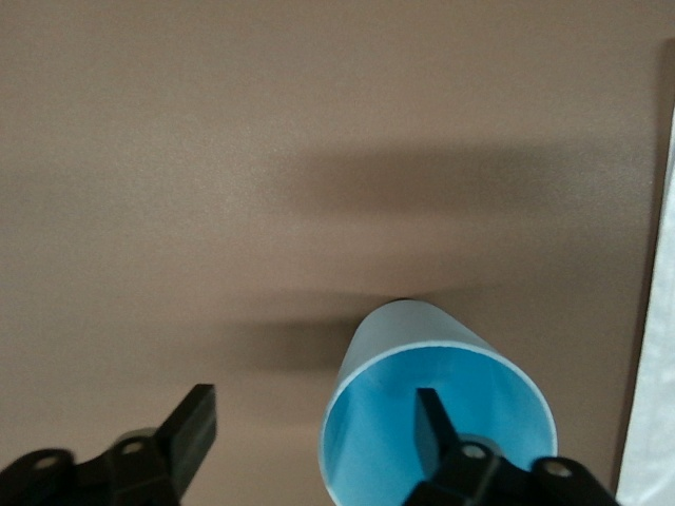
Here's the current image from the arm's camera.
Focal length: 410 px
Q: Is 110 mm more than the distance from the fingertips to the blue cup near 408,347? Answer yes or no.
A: Yes
